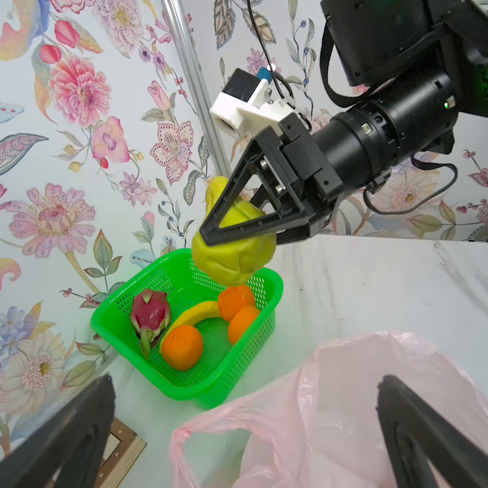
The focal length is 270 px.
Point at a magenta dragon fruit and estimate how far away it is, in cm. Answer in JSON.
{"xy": [150, 314], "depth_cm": 56.5}
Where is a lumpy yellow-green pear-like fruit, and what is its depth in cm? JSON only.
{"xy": [234, 253], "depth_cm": 20.7}
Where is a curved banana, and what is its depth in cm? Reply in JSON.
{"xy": [197, 312], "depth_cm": 58.8}
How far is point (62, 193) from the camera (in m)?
0.557
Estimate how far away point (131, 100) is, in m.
0.664
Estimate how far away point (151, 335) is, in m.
0.549
